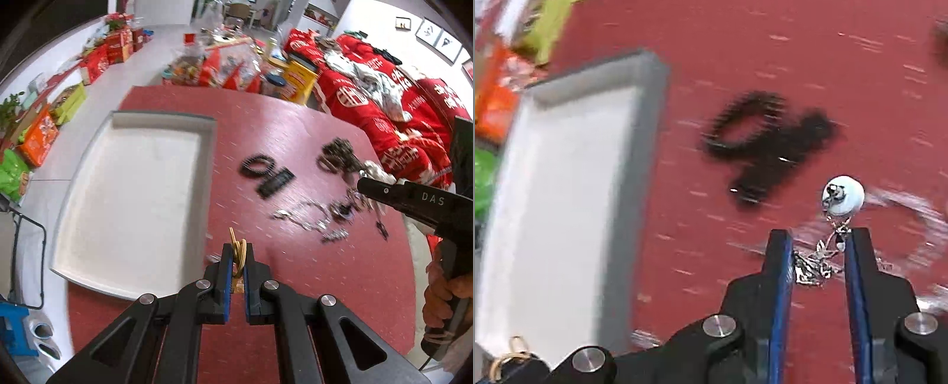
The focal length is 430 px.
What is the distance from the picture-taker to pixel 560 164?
422mm

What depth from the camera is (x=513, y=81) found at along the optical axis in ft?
4.872

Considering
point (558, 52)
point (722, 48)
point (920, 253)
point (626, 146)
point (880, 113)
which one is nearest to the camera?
point (920, 253)

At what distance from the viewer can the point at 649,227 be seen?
33.3 centimetres

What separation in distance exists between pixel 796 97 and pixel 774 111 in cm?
1.9

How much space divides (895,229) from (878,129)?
0.066 metres

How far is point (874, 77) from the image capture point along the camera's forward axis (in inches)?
10.24

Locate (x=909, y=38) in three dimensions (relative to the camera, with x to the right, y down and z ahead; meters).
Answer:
(0.131, -0.103, 0.253)

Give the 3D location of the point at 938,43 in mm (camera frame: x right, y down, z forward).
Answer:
(147, -98, 240)

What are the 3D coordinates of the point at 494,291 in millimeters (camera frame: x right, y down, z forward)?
(-247, 114, 427)

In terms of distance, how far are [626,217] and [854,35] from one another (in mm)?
214

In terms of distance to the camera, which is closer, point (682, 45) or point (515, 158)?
point (682, 45)

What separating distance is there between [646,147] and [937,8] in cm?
24.2

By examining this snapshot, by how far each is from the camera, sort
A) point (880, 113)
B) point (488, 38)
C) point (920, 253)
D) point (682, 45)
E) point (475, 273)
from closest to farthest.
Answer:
point (920, 253)
point (880, 113)
point (682, 45)
point (475, 273)
point (488, 38)

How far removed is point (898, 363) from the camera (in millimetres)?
70

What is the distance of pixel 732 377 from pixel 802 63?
0.264m

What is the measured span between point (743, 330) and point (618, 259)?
23.8 centimetres

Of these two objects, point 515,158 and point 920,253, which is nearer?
point 920,253

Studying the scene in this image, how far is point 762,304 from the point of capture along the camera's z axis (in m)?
0.091

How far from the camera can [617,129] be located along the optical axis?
385mm

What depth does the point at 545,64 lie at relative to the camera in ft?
5.370

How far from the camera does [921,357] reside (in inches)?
2.72

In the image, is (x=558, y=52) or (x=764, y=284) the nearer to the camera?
(x=764, y=284)
